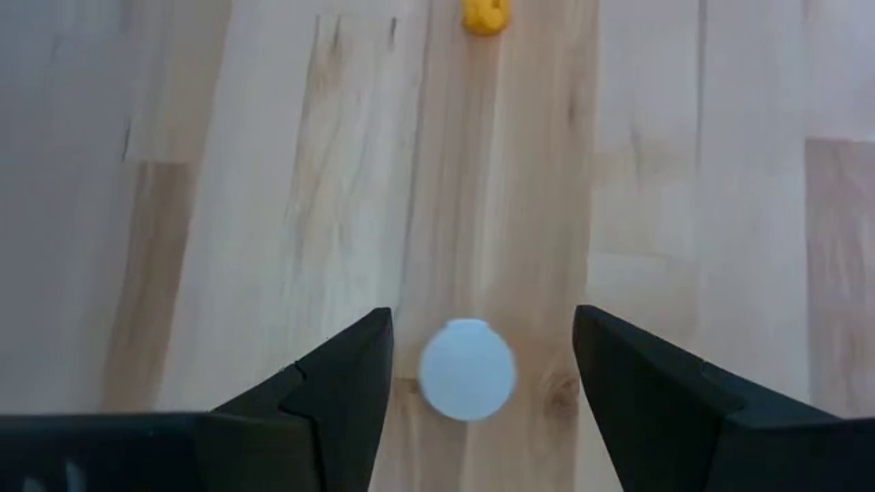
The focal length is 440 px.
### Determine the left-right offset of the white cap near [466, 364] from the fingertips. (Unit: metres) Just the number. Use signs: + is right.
-0.003

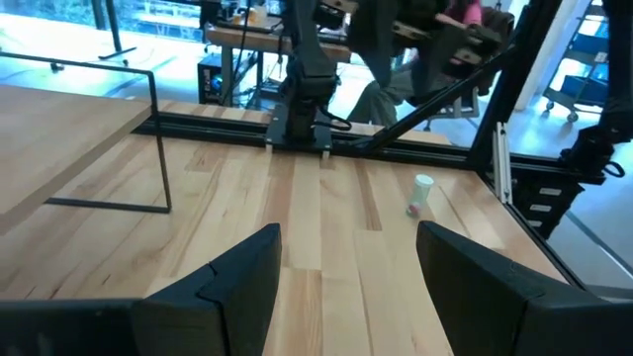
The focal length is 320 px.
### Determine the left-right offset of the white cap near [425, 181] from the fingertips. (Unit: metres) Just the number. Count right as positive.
+0.143

